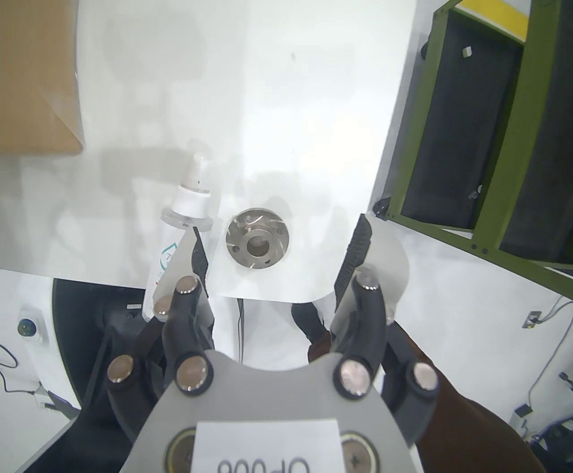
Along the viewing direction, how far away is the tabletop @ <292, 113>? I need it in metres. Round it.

approximately 0.17m

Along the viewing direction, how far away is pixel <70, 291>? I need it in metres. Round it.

approximately 0.52m

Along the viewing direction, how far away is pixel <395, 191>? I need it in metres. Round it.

approximately 0.72m

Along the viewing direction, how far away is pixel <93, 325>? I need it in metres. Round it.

approximately 0.58m

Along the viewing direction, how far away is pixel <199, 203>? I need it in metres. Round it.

approximately 0.16m

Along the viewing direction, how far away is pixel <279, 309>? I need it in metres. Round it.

approximately 0.94m

